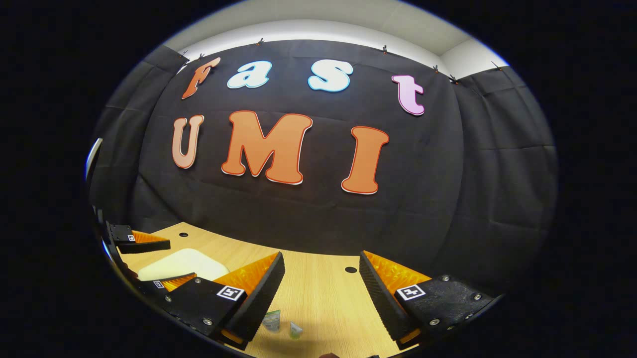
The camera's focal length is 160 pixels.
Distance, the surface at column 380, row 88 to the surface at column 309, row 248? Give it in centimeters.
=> 89.5 cm
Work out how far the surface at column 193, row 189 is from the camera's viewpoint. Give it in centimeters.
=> 60.6 cm
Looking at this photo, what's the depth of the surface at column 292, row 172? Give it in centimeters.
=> 59.9 cm
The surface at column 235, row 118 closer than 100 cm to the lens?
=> yes
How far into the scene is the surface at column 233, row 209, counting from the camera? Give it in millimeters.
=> 628 mm
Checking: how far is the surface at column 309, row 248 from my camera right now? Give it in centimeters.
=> 67.3 cm
